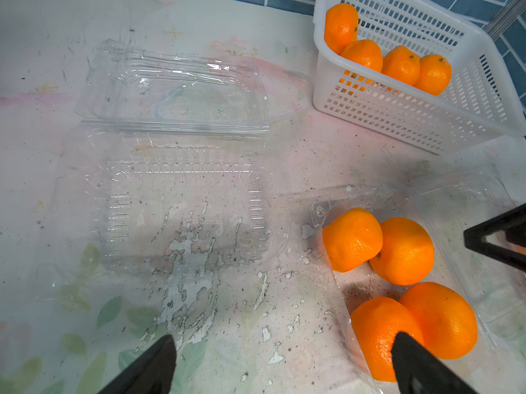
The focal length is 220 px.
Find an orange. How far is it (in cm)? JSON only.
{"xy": [382, 317], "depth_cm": 22.4}
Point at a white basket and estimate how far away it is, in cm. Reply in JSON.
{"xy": [443, 123], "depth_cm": 35.0}
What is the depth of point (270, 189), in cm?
30.2
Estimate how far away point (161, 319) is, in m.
0.219
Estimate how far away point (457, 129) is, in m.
0.354
